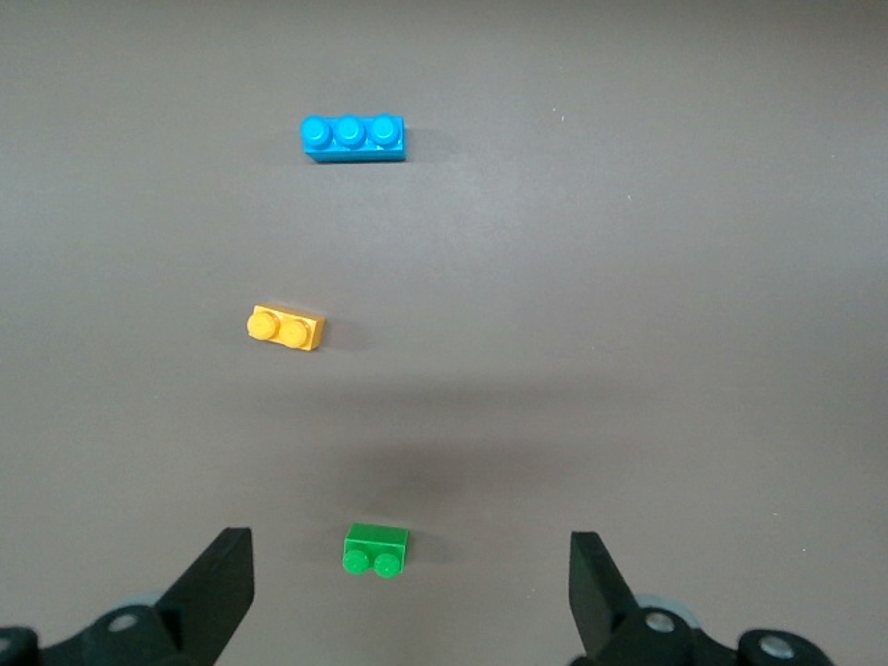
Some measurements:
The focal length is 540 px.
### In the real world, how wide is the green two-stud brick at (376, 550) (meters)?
The real width of the green two-stud brick at (376, 550) is roughly 0.065m.

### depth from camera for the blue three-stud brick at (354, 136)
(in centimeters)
Relative to the camera, the blue three-stud brick at (354, 136) sits at a depth of 49.0cm.

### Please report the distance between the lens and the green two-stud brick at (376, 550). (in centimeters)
The range from the camera to the green two-stud brick at (376, 550) is 54.7cm.

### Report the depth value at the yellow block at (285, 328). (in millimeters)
The z-distance from the camera to the yellow block at (285, 328) is 514mm.

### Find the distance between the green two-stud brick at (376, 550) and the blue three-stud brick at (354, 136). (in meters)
In the real scene, the green two-stud brick at (376, 550) and the blue three-stud brick at (354, 136) are separated by 0.404m, point to point.

